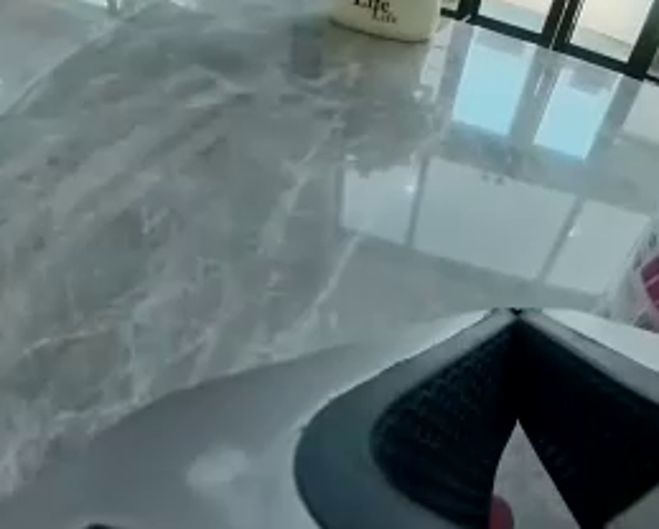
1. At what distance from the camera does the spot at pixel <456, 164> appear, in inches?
The spot at pixel <456, 164> sits about 9 inches away.
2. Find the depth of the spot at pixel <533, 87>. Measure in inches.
Roughly 12 inches from the viewpoint.
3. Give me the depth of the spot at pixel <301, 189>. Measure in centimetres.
Approximately 20 centimetres.
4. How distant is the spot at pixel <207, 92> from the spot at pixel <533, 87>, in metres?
roughly 0.29 metres
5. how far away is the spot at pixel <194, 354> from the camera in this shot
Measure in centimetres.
Looks like 15 centimetres.
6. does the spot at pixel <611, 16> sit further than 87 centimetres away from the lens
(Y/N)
Y
